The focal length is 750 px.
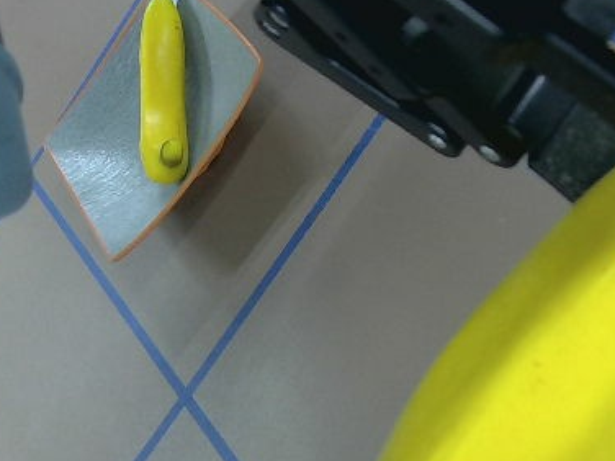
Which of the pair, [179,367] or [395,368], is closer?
[395,368]

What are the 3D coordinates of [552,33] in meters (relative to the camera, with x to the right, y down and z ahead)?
(0.035, -0.028, 0.106)

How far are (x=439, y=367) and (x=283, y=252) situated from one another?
18.47 inches

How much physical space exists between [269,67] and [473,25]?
1.924 ft

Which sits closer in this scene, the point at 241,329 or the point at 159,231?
the point at 241,329

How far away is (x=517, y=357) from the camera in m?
0.117

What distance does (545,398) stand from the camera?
0.374 feet

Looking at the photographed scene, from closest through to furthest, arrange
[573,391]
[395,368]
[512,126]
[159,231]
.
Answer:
[573,391], [512,126], [395,368], [159,231]

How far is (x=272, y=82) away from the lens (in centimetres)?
67.0

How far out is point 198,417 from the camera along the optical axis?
0.599 m

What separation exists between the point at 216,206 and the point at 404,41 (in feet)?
1.726

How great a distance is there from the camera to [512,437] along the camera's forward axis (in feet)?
0.370

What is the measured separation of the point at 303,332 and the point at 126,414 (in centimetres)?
19.7

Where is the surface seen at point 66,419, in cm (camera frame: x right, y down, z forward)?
(-22.0, 17.4, 70.4)

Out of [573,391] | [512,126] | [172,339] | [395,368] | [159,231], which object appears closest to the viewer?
[573,391]

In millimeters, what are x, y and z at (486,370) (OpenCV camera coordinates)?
(29, 23, 119)

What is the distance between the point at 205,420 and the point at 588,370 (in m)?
0.512

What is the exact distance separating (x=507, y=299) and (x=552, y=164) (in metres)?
0.041

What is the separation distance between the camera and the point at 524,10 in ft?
0.349

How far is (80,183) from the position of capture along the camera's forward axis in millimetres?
711

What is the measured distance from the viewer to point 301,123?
2.068ft

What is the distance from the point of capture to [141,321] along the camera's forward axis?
68.2 cm
